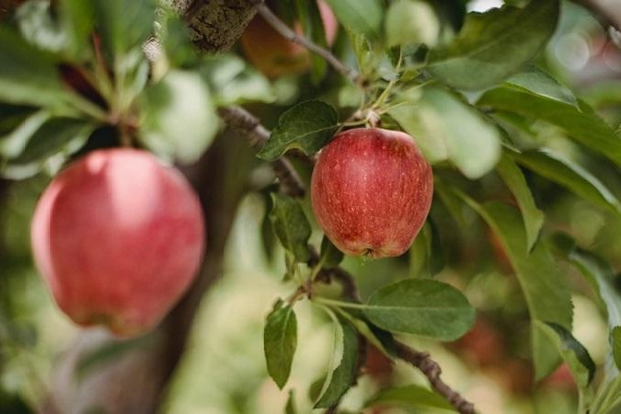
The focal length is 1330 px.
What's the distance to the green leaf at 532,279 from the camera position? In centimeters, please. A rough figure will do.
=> Around 72 cm.
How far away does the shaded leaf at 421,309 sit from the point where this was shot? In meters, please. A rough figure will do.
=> Around 0.66 m.
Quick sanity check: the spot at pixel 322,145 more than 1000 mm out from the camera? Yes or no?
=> No.
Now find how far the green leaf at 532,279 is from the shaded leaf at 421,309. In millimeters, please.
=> Around 90 mm.
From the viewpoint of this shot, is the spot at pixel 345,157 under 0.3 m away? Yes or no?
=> No.
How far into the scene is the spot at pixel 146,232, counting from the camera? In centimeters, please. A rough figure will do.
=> Around 68 cm.
